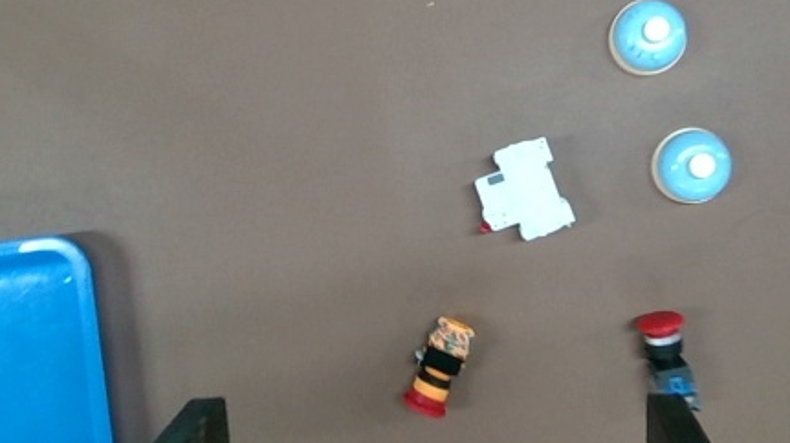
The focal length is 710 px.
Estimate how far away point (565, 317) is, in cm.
60.3
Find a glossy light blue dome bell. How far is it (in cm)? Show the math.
Position in the image: (649, 30)
Edge pixels: (609, 36), (686, 36)
Span in pixels = 686 - 609 = 77 px
True span ~ 6.3 cm
Depth = focal length * true span / span in pixels = 710 * 6.3 / 77 = 58.1 cm
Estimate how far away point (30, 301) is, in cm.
60.5
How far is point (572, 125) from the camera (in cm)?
60.9
